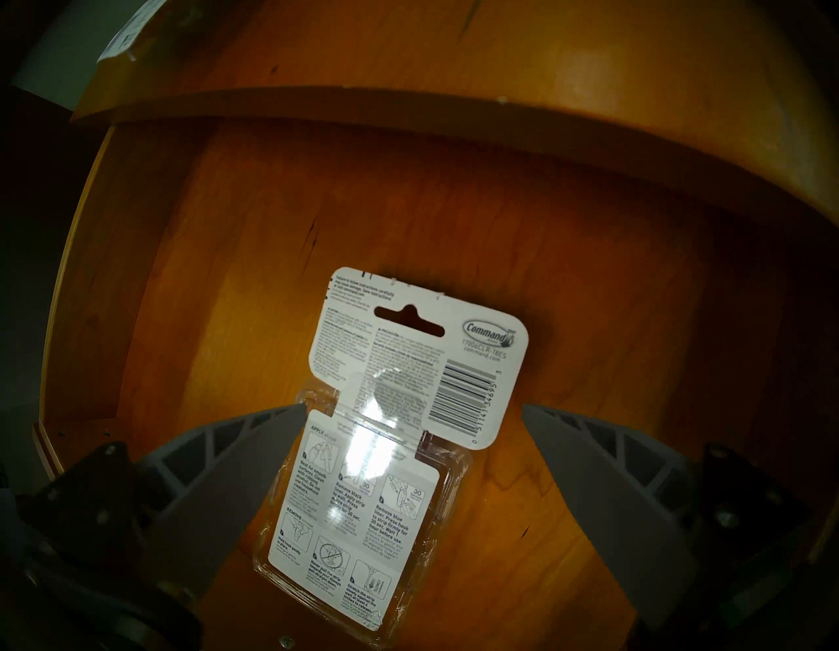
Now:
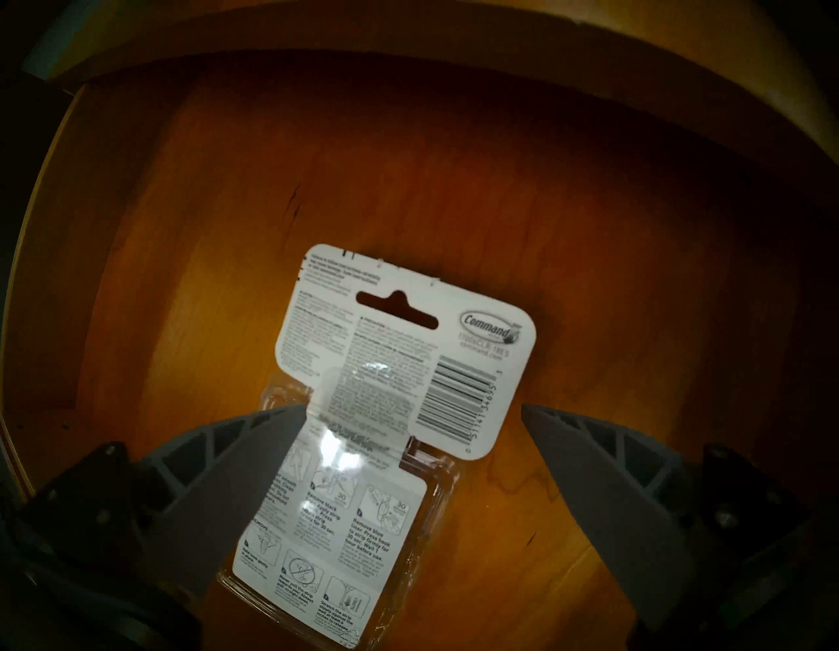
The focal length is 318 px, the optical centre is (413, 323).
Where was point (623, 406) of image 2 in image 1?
[605, 409]
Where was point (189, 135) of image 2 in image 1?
[218, 172]
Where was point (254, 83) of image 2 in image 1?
[273, 124]
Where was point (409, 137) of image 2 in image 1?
[410, 172]
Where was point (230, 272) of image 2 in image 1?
[259, 295]
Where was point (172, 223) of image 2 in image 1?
[206, 252]
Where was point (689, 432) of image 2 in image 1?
[672, 434]
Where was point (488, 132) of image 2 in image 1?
[478, 164]
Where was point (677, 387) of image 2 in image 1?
[658, 391]
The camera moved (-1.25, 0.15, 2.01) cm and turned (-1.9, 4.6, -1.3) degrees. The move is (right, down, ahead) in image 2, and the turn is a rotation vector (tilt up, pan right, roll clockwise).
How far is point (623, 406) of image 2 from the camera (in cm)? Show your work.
In image 1: (605, 409)
Lens distortion: too large to triangulate
Depth by eye ≈ 12.4 cm
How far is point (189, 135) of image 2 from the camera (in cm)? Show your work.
In image 1: (218, 172)
Lens distortion: too large to triangulate
Depth by eye ≈ 19.7 cm
